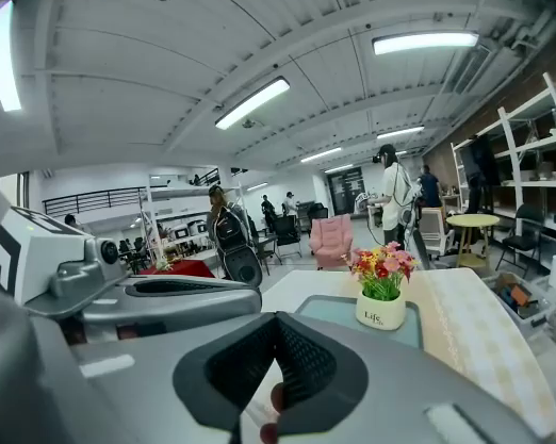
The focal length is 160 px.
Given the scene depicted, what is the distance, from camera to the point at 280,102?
7.785ft

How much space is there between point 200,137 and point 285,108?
1.727m

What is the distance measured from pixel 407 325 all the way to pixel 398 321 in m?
0.030

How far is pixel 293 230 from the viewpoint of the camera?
3.671m

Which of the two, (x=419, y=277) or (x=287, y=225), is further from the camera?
(x=287, y=225)

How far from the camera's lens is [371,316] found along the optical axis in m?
0.313

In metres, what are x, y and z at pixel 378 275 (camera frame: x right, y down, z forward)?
(0.230, 0.119, 0.321)

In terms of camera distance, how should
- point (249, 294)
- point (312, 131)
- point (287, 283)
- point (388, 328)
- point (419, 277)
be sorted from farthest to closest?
point (312, 131) > point (287, 283) > point (419, 277) > point (388, 328) > point (249, 294)

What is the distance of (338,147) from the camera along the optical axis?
4119 mm

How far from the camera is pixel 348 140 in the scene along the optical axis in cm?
434.9

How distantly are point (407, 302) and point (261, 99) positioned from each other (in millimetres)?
2270

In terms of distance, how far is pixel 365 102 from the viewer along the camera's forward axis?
2.380m

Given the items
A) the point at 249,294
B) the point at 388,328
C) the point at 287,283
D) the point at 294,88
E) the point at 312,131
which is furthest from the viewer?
the point at 312,131

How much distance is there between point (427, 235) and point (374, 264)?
193.9cm

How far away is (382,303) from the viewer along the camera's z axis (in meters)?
0.300

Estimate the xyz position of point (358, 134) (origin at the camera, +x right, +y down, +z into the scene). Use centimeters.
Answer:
(228.8, -252.8, 407.1)

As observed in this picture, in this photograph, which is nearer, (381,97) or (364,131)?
(381,97)

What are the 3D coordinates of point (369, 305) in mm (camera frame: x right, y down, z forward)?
(217, 195, 323)

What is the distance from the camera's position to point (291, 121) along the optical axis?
306.9 cm

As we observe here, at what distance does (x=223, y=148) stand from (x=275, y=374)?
4169 millimetres

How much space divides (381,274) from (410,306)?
0.569 feet

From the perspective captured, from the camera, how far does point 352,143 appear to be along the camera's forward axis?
432.5 centimetres
